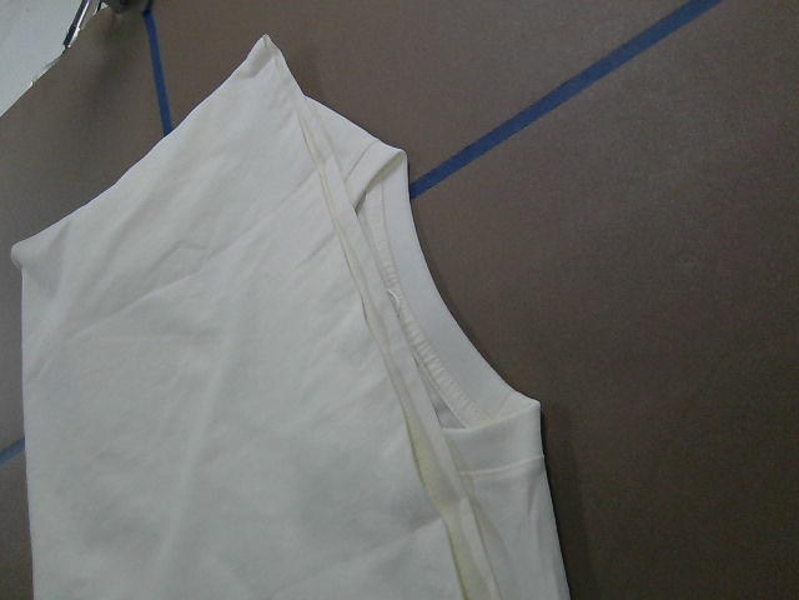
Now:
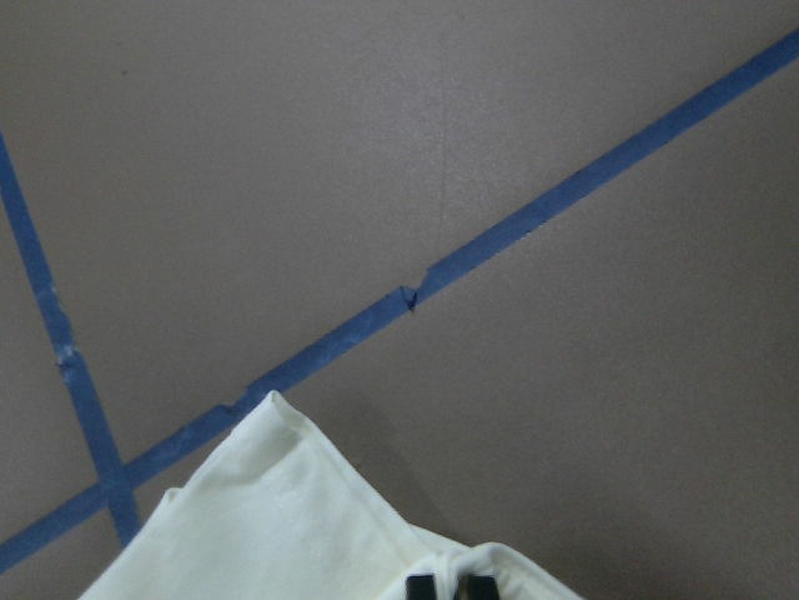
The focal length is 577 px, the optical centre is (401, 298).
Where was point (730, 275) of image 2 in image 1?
[536, 220]
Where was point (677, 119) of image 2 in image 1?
[538, 107]
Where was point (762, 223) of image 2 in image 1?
[567, 184]
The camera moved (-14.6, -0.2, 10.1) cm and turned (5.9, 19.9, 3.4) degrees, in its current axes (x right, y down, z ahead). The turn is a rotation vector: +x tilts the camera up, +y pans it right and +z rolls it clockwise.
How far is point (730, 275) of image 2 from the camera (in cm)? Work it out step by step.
Match in image 1: (536, 220)
Lens distortion: small
Without the rotation = (536, 220) rotated by (-5.9, -19.9, -3.4) degrees = (330, 280)
Shift in x = 330 - 730 = -400 px
Pixels from centre = 330 - 401 = -71 px
Depth = (focal length · move right - pixels from centre · move ahead) / shift = (577 · (-14.6) - (-71) · 10.1) / (-400) = (-8424.2 - (-717.1)) / (-400) = -7707.1 / (-400) = 19.3 cm
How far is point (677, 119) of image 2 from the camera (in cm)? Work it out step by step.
Match in image 1: (538, 107)
Lens distortion: small
Without the rotation = (538, 107) rotated by (-5.9, -19.9, -3.4) degrees = (324, 173)
Shift in x = 324 - 677 = -353 px
Pixels from centre = 324 - 401 = -77 px
Depth = (focal length · move right - pixels from centre · move ahead) / shift = (577 · (-14.6) - (-77) · 10.1) / (-353) = (-8424.2 - (-777.7)) / (-353) = -7646.5 / (-353) = 21.7 cm
